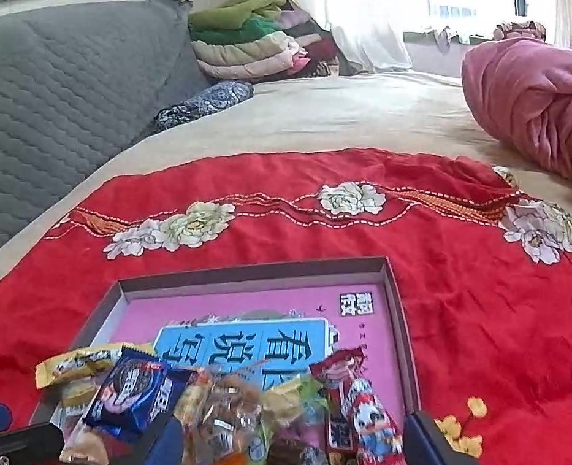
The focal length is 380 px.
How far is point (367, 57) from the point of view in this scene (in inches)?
93.97

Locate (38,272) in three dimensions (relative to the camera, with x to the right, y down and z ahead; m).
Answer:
(-0.392, 0.042, 0.503)

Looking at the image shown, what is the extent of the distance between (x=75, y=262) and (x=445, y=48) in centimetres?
281.5

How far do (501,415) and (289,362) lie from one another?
0.583 ft

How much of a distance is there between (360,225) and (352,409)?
0.29m

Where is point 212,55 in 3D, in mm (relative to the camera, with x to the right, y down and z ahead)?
(-372, -934, 1780)

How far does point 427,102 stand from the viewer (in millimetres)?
1071

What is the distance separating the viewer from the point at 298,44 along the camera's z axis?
78.68 inches

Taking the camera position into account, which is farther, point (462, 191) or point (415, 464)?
point (462, 191)

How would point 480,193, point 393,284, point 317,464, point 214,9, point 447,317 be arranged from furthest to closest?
point 214,9, point 480,193, point 393,284, point 447,317, point 317,464

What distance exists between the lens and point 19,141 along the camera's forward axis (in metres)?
0.76

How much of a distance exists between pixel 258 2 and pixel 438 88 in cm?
107.7

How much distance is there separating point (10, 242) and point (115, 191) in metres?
0.28

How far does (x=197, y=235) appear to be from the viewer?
51.2 cm

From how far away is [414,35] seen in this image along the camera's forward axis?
2.43m

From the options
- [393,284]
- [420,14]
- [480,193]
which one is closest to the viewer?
[393,284]

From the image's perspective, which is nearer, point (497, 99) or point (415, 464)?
point (415, 464)

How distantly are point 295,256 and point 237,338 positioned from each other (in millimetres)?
131

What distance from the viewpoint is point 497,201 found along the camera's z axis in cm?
44.5

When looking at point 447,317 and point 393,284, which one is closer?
point 447,317

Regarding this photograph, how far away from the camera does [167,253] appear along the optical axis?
0.49 meters

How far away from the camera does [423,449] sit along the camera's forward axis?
8.4 centimetres

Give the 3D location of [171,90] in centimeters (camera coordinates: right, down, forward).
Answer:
(-47.4, -61.9, 146.9)
